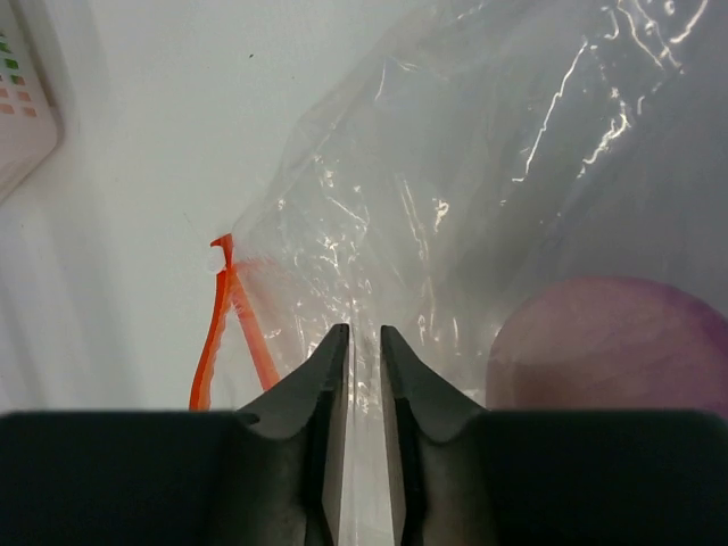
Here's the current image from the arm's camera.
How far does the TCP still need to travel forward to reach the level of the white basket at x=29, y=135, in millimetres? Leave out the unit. 178
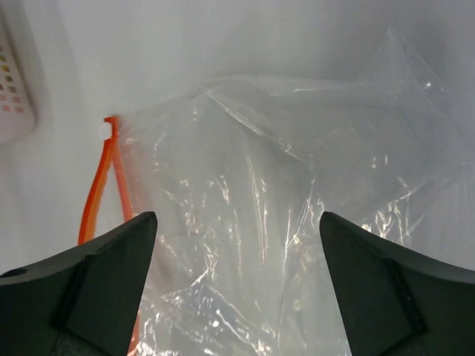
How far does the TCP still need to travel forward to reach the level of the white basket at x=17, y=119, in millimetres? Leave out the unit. 149
